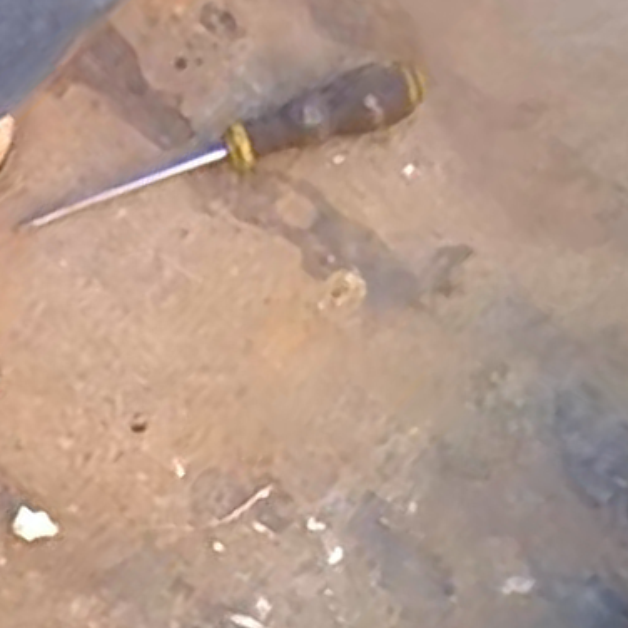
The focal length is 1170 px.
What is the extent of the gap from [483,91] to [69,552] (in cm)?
28.9

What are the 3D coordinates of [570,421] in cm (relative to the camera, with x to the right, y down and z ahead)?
(11.1, 4.7, 50.4)

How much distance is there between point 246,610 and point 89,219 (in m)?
0.191

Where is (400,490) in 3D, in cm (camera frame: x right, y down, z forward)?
(3.7, 7.6, 49.8)

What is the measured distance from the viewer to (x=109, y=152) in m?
0.547

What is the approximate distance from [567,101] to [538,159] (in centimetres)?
3.6

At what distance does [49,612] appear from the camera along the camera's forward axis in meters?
0.484

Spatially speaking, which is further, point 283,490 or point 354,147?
point 354,147

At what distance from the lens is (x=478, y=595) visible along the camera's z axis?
48.1cm

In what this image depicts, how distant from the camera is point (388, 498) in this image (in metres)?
0.496

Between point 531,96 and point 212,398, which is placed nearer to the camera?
point 212,398

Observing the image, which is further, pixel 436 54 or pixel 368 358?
pixel 436 54

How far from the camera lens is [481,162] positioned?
0.555 metres

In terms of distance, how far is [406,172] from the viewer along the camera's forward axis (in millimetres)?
545

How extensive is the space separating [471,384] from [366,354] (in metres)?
0.048

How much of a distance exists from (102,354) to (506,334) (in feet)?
0.588

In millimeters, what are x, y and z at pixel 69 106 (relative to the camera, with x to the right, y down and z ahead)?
(-115, -97, 555)

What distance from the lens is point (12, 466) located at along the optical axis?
504mm

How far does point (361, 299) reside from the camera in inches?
20.75

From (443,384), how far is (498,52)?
176 millimetres

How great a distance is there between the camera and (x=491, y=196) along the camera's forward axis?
0.548 metres
